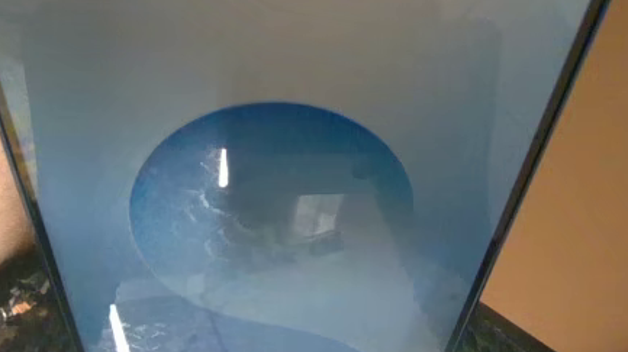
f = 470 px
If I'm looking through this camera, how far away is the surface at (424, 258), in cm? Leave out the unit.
8.7

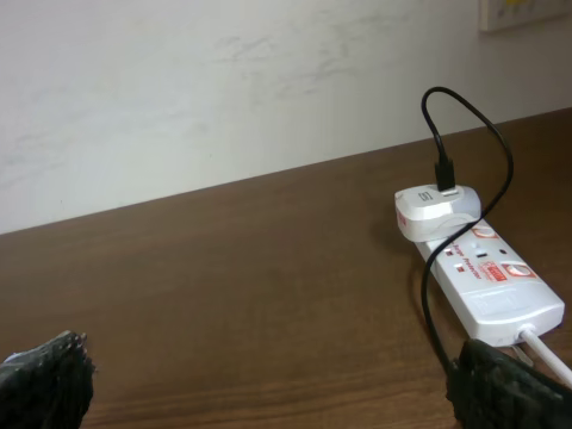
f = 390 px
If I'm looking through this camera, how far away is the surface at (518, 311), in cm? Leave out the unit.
27.2

